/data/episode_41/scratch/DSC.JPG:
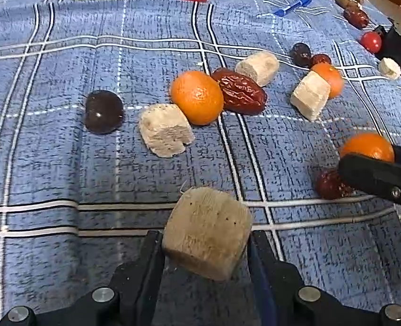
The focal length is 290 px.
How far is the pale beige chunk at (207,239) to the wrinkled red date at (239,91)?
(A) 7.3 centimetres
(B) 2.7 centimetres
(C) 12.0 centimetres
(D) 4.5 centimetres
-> (C)
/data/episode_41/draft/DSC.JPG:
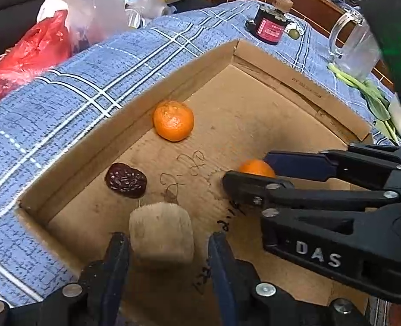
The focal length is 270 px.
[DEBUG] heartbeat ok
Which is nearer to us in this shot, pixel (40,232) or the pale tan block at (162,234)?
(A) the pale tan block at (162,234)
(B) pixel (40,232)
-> (B)
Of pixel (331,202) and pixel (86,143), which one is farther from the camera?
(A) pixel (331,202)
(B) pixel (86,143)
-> (B)
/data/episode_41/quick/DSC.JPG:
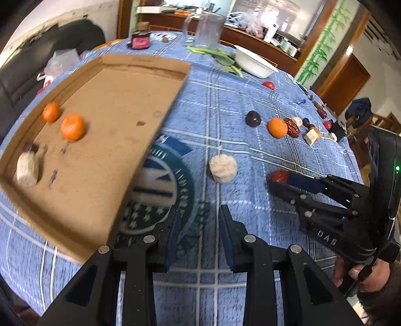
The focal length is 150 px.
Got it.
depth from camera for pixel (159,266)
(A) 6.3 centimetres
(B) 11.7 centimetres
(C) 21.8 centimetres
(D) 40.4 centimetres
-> (A)
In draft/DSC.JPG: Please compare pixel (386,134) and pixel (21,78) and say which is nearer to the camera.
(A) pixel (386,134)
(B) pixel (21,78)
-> (A)
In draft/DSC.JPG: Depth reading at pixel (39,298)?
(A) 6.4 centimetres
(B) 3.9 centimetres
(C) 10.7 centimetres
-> (C)
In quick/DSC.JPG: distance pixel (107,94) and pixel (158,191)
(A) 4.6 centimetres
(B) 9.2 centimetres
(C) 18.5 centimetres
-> (C)
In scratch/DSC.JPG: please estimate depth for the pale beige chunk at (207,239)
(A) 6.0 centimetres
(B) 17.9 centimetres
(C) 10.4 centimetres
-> (C)
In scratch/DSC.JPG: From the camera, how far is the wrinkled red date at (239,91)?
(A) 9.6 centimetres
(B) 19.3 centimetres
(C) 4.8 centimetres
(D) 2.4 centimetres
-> (B)
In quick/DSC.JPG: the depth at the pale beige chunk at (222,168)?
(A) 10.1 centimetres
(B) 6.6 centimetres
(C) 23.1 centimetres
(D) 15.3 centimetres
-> (D)
